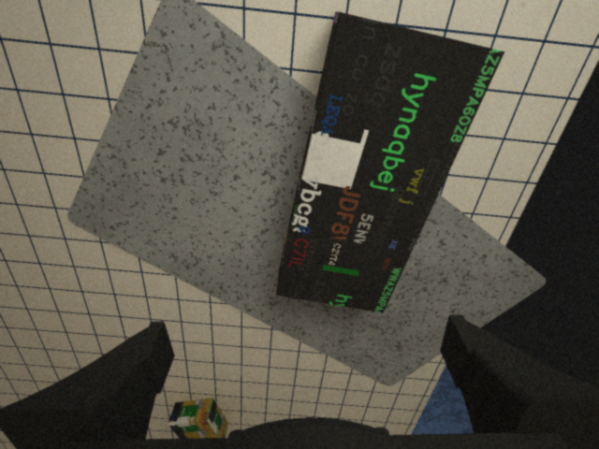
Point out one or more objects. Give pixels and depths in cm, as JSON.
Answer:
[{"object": "box", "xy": [377, 157], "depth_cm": 25.4}]

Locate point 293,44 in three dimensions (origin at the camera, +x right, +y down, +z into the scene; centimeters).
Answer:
(-0.4, -13.3, 25.4)

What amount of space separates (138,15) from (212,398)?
0.47 m

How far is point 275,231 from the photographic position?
33.9cm

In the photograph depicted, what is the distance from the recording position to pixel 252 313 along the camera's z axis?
39.9 cm

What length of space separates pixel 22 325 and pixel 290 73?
43.9 centimetres

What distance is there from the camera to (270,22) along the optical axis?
24.7 centimetres

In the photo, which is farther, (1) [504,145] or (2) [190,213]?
(2) [190,213]

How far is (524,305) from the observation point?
2.664 feet

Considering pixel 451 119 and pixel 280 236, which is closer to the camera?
pixel 451 119

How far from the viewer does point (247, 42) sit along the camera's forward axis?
252mm

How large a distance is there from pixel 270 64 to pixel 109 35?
119mm

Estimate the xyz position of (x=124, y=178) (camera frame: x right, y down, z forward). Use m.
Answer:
(-0.159, -0.042, 0.312)

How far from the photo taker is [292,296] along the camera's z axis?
32.8 centimetres

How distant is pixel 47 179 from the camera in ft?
1.04

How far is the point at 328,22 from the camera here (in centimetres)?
24.6

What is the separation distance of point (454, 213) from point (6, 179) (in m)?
0.42
